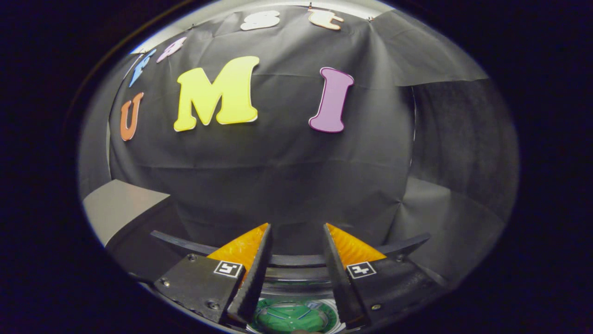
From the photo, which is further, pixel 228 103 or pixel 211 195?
pixel 211 195

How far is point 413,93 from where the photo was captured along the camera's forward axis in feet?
1.29

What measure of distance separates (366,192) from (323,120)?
382 millimetres

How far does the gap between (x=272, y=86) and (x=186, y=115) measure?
0.35 m

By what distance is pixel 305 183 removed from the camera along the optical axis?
1.950 feet

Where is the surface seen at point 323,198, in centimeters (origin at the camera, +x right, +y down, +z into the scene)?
(9.9, 14.5, 63.0)

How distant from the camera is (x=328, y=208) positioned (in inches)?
25.51

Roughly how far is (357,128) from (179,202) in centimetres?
90.1

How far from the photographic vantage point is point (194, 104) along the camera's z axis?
39.4cm

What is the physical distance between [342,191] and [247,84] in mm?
613

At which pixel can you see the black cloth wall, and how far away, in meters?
(278, 176), 0.565 meters

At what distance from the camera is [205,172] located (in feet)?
1.66

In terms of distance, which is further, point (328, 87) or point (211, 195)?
point (211, 195)

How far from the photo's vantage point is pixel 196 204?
0.55m

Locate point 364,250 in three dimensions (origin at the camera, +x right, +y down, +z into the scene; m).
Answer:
(0.049, 0.071, 0.089)

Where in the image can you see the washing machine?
(296,260)

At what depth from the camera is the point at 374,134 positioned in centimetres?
52.4

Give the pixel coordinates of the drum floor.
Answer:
(292,317)

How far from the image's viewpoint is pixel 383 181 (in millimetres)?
545

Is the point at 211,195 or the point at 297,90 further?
the point at 211,195
